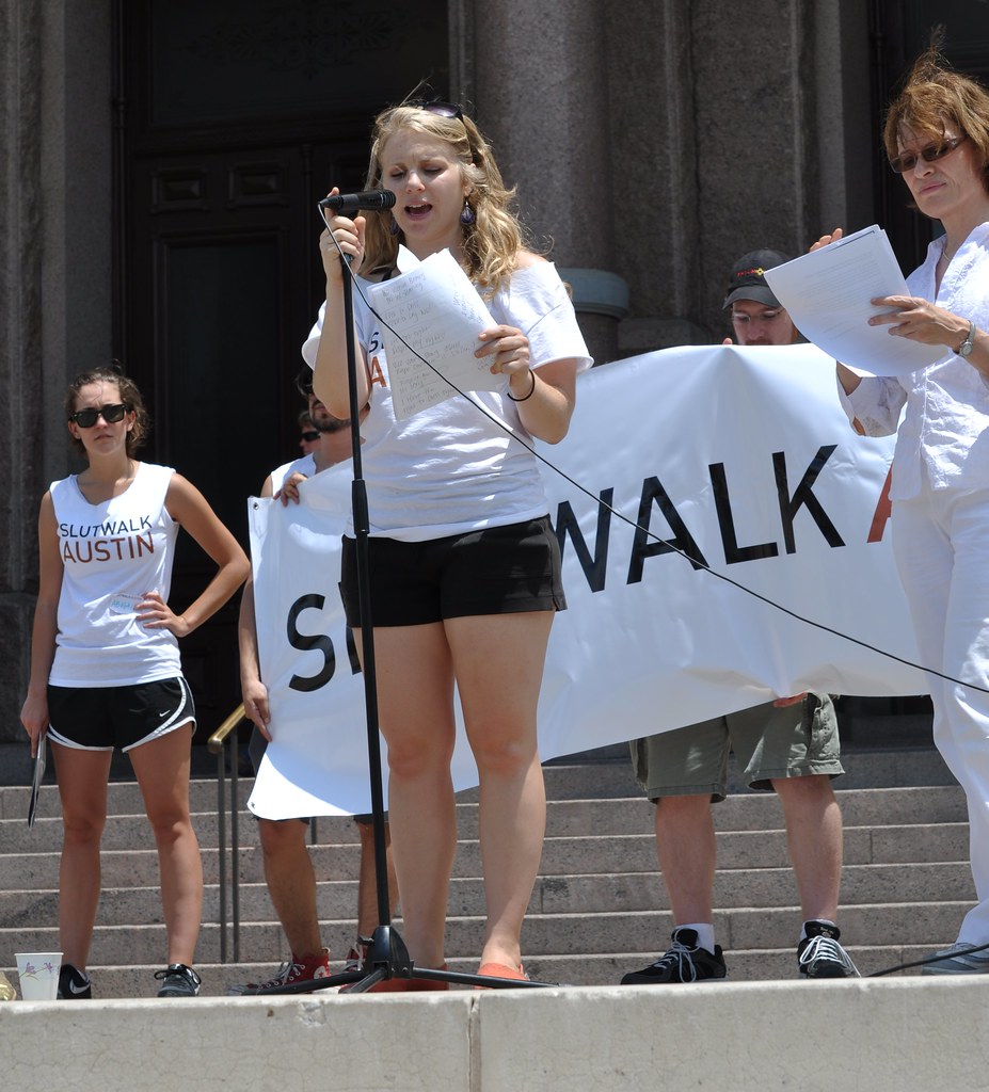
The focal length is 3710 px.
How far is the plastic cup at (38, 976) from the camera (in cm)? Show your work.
Opposite edges: (38, 952), (38, 1001)
Real size ≈ 12.7 cm
Size in the image = 1001 − 952 = 49 px
Depth = focal length × real size ÷ size in the image = 3710 × 12.7 ÷ 49 = 961.6 cm
